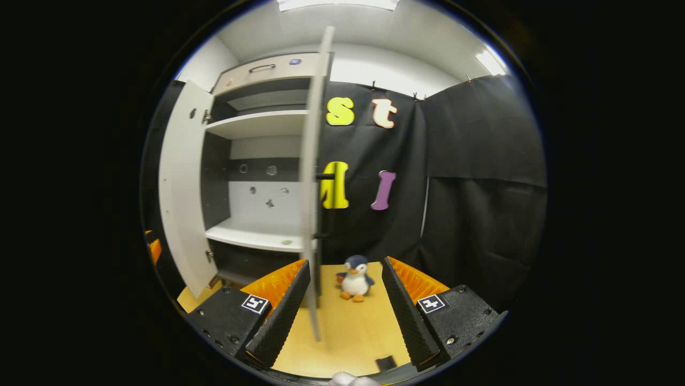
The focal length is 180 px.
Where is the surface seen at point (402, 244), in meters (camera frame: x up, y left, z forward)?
(-0.415, -0.453, 1.193)

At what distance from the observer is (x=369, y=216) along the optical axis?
1.078m

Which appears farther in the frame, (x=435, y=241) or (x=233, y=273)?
(x=435, y=241)

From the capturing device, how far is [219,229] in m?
0.568

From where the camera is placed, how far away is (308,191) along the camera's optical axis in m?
0.216

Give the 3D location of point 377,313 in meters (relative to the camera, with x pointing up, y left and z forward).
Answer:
(-0.535, -0.136, 0.517)

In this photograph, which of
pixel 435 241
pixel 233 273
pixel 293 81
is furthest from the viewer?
pixel 435 241

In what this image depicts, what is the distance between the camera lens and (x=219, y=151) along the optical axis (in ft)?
1.930

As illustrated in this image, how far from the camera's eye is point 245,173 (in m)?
0.689

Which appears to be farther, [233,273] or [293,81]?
[233,273]

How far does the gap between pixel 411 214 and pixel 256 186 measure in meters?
1.036

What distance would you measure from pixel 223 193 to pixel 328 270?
72.7cm

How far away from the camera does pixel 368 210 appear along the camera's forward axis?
1069 millimetres

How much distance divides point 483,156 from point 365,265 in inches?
38.64

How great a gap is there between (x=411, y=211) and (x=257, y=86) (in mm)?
1236

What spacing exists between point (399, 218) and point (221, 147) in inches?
46.73

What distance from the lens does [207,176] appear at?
1.751 feet

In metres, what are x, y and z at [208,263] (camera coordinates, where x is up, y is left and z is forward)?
(-0.325, 0.581, 0.494)

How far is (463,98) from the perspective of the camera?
77.3 cm

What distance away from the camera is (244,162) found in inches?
26.79

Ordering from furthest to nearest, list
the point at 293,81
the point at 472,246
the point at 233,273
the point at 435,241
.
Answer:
the point at 435,241, the point at 472,246, the point at 233,273, the point at 293,81

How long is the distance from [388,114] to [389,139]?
210 millimetres

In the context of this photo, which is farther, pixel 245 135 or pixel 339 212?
pixel 339 212
